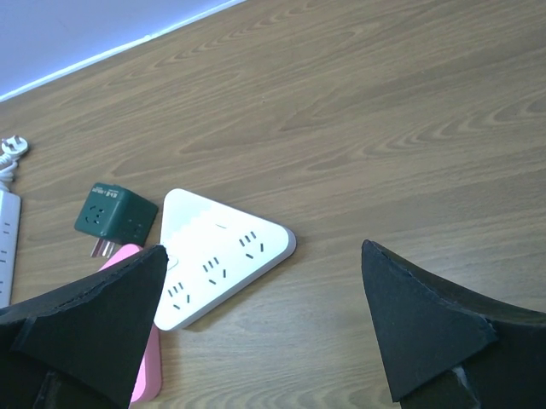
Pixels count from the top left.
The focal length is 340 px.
(1) Would the plug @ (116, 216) have a bigger row number than the pink block @ (148, 379) in an image array where row 0 is the top?
Solution: no
(2) To extend this photo's scene beyond the gripper, continuing away from the plug, should I add canvas on the right or left edge?
Solution: right
